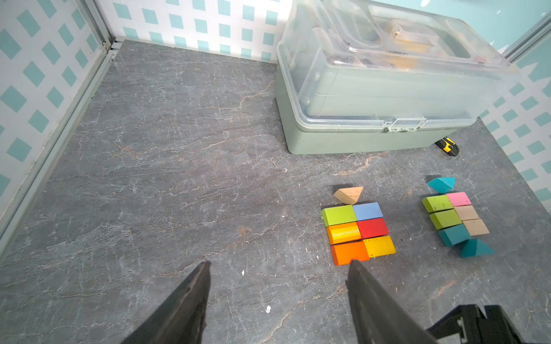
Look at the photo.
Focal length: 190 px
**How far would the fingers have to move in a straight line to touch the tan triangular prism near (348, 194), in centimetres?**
Something like 30.8cm.

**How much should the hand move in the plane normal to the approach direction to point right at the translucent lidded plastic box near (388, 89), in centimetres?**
Go 17.9cm right and 5.1cm up.

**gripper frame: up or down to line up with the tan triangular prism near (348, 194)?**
Move down.

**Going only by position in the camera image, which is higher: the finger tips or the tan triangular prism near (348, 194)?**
The tan triangular prism near (348, 194) is higher in the camera image.

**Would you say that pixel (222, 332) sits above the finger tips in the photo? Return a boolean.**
False.

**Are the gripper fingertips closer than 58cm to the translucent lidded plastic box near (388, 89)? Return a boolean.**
true

